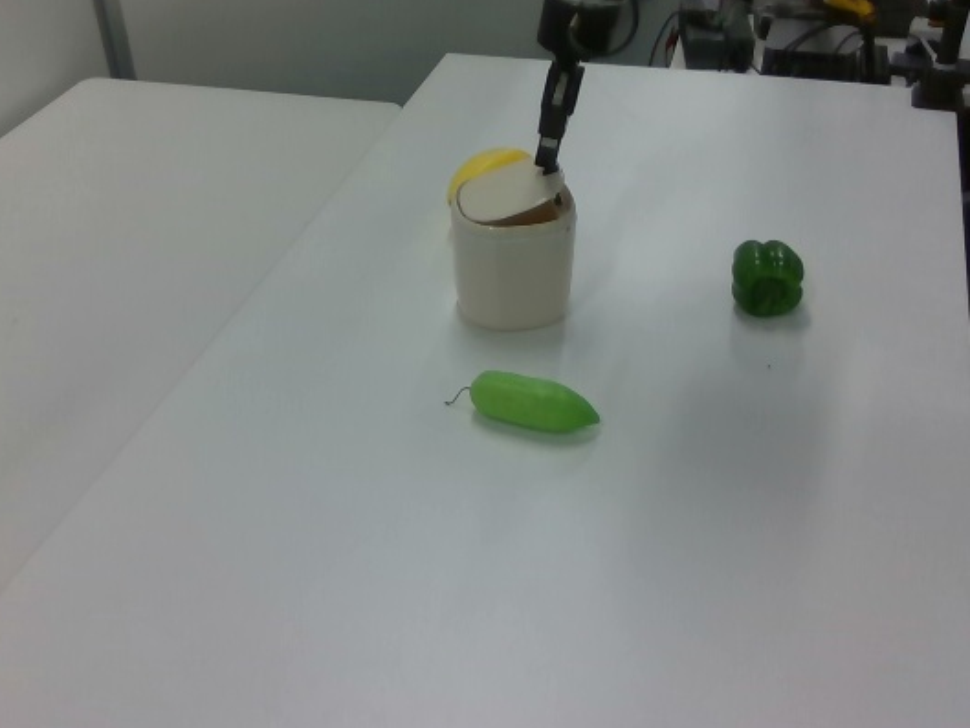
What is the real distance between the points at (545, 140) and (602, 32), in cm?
13.0
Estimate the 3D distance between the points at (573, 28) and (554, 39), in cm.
2.2
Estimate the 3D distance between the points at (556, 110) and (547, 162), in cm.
8.6
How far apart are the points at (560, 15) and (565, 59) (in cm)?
4.2
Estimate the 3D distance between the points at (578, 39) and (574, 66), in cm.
2.7
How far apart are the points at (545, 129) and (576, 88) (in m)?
0.05
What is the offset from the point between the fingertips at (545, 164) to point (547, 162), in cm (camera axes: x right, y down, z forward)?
0.0, 0.1, -1.5
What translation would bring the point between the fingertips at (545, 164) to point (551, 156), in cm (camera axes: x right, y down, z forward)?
0.3, -0.4, -2.0
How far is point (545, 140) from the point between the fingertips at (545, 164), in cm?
3.5
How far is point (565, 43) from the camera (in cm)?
109.4
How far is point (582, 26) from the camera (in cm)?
108.2
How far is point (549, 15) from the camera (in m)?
1.10
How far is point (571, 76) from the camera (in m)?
1.11
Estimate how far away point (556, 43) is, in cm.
109.8
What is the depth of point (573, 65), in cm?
110.2
